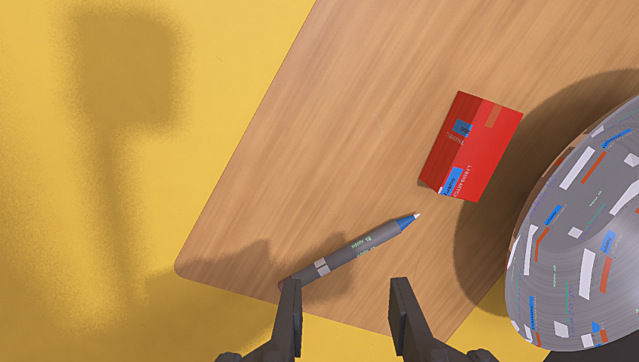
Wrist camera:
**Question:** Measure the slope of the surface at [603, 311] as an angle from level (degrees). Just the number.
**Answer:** 41

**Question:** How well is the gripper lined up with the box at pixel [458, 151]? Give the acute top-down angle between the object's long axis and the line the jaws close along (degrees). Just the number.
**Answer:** 70

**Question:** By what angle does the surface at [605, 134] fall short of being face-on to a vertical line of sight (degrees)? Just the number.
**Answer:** 34

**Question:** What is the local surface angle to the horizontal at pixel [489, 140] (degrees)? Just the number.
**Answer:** 0

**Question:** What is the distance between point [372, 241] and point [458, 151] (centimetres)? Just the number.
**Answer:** 8

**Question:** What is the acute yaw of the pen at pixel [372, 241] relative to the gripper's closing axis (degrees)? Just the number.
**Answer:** 23

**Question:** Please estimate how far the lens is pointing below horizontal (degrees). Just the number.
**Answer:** 61

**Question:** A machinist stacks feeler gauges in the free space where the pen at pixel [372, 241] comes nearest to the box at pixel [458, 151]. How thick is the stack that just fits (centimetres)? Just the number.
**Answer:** 2

